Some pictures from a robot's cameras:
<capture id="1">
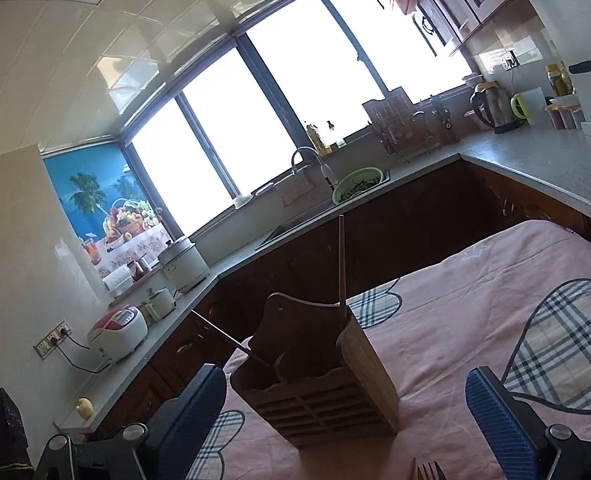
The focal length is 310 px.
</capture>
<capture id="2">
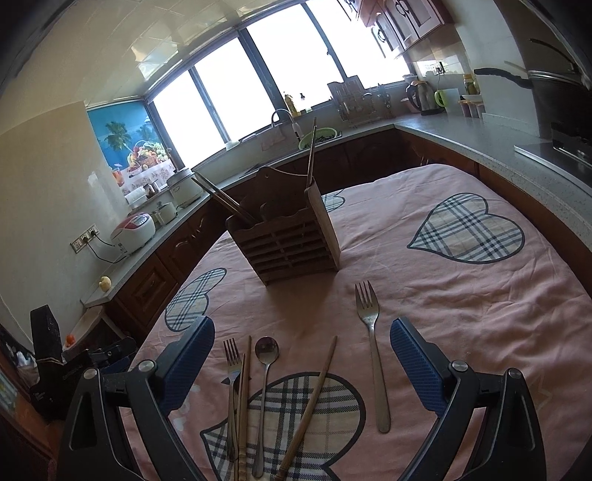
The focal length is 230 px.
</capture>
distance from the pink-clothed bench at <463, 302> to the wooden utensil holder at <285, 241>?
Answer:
Approx. 0.8 ft
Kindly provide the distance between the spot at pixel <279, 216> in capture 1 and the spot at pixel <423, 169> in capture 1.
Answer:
Approx. 3.3 ft
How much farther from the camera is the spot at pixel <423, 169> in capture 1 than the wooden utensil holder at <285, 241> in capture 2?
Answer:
2.8 ft
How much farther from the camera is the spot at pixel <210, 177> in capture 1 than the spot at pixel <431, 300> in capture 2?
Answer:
6.6 ft
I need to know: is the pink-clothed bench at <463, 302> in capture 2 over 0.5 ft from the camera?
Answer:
Yes
